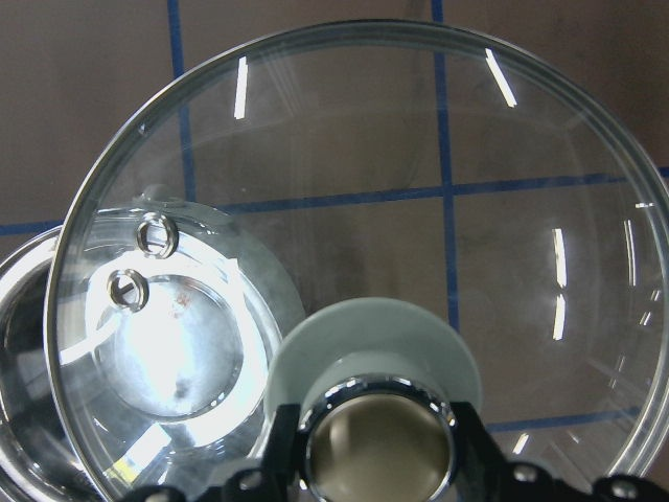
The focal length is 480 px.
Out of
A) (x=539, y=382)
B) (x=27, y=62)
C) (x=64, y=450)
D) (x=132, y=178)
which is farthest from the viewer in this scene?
(x=27, y=62)

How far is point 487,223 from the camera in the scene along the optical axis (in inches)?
17.56

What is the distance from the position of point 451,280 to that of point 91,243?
34.3cm

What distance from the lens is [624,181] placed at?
0.180m

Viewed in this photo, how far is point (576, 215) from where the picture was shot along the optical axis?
38.8cm

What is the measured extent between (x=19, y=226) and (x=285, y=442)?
461 millimetres

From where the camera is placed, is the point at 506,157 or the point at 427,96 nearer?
the point at 427,96

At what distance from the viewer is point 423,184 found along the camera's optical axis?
451 millimetres

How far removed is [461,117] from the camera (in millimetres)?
426

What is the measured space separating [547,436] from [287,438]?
14.29 inches

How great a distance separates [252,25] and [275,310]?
0.989 ft

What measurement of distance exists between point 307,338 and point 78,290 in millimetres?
96

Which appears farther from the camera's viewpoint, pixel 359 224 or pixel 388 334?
pixel 359 224

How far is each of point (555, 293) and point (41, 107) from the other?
50.1 centimetres

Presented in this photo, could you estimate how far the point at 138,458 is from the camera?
0.691ft

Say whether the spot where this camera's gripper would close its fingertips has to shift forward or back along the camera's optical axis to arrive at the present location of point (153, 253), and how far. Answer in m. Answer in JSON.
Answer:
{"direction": "forward", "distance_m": 0.050}

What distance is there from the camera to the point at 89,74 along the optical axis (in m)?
0.458

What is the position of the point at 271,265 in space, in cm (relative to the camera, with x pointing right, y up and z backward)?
(-4.0, -1.0, -28.0)

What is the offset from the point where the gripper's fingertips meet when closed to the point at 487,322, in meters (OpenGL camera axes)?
(0.123, -0.009, -0.283)

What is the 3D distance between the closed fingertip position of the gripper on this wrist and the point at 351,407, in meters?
0.036

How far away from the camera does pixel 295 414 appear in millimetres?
146

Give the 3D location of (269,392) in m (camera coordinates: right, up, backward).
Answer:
(-0.022, -0.045, -0.149)

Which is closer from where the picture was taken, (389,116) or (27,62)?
(389,116)

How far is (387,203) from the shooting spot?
453 mm

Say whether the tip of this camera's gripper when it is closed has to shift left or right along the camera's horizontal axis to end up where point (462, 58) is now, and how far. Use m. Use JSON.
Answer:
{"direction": "right", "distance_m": 0.034}

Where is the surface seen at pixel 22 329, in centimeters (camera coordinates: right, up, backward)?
(-25.9, -6.7, -39.1)

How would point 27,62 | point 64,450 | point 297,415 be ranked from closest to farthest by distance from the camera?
point 297,415 < point 64,450 < point 27,62
